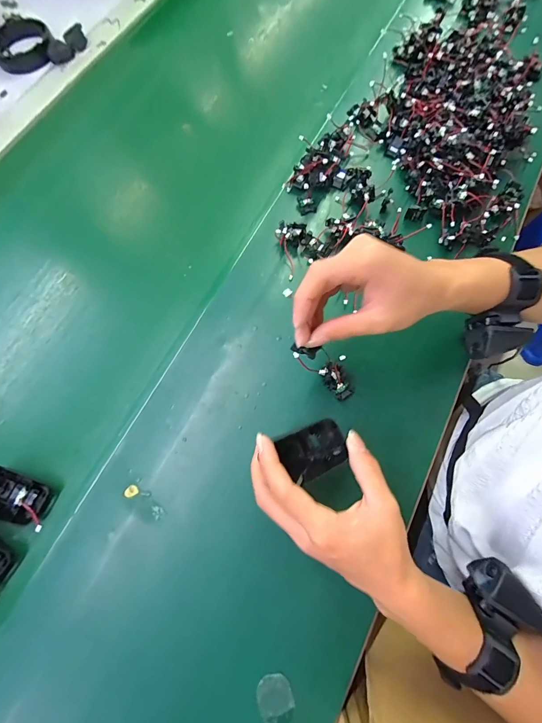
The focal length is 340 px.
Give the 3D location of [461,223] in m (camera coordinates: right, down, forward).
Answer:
(0.237, -0.170, 0.414)

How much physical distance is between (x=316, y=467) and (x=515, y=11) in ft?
2.51

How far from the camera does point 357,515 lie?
25.0 centimetres

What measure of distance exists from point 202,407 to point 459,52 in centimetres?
60.5

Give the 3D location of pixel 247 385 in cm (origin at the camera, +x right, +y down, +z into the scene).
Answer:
(-2.5, 2.7, 37.6)

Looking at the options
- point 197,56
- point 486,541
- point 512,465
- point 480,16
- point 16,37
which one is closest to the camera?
point 512,465

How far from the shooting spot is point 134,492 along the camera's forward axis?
344mm

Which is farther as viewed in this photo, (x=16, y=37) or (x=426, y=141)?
(x=16, y=37)

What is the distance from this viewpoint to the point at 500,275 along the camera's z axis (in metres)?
0.28

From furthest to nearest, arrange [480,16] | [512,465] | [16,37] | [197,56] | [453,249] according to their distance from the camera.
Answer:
[197,56] → [16,37] → [480,16] → [453,249] → [512,465]

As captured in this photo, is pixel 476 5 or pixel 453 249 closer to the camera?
pixel 453 249

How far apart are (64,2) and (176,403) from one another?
2.727ft

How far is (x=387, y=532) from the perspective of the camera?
0.829ft

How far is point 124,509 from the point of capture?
34.0 centimetres

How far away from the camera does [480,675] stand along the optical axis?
0.25m

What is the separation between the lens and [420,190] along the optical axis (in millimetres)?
426

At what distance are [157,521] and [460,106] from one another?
1.946 ft

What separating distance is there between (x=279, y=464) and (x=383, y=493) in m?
0.09

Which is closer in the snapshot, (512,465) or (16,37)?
(512,465)

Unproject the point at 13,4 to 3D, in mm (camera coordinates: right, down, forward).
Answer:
(-473, -658, 651)

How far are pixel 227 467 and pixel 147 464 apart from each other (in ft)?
0.27

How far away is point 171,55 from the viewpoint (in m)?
0.92

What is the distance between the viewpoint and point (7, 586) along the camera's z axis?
326 mm
